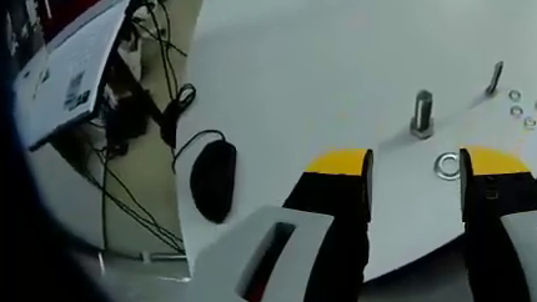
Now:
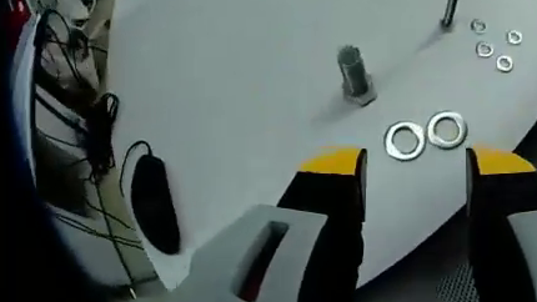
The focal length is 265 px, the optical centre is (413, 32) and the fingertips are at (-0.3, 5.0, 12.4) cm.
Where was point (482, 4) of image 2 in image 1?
[520, 79]
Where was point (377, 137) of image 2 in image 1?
[430, 162]
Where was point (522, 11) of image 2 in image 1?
out of view
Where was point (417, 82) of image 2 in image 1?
[465, 128]
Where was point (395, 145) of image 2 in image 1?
[442, 169]
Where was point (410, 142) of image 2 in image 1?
[453, 168]
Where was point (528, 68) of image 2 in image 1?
out of view
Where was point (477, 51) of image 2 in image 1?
[511, 113]
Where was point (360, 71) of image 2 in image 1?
[428, 111]
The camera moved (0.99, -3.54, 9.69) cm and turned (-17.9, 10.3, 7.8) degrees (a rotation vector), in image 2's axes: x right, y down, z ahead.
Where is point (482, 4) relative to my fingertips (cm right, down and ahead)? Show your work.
In image 1: (520, 79)
Lens distortion: too large to triangulate
Depth by eye: about 31.2 cm
Right of the camera: about 8.4 cm
Down from the camera: about -3.4 cm
Offset = (right, down, depth) - fingertips = (8.4, -3.4, 31.2) - (-0.3, 5.0, 12.4) = (8.7, -8.4, 18.8) cm
Is that point where the fingertips would close? no
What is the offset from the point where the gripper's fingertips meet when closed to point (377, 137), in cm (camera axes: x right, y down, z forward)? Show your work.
In image 1: (430, 162)
Lens distortion: too large to triangulate
Depth by eye: about 21.5 cm
Right of the camera: about -3.1 cm
Down from the camera: about 9.1 cm
Offset = (right, down, depth) - fingertips = (-3.1, 9.1, 21.5) - (-0.3, 5.0, 12.4) = (-2.8, 4.1, 9.1) cm
Is that point where the fingertips would close? no
